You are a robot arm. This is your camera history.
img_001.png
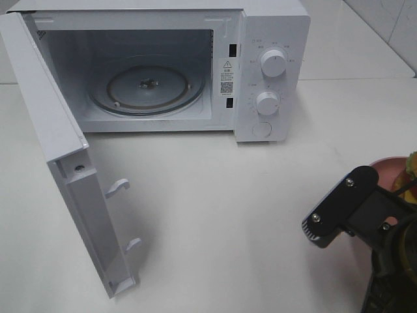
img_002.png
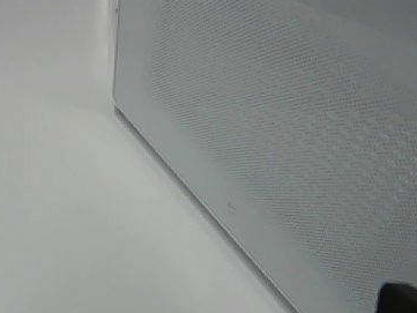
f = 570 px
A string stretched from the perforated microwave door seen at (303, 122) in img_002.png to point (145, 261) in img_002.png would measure 6.2 inches.
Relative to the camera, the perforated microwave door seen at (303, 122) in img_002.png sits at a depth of 13.1 inches.
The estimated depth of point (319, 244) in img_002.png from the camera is 14.0 inches.
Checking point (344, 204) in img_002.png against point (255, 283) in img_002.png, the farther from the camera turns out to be point (255, 283) in img_002.png.
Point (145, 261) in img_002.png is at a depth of 16.1 inches.
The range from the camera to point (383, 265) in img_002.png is 12.6 inches.
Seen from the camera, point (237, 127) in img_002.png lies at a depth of 15.0 inches.
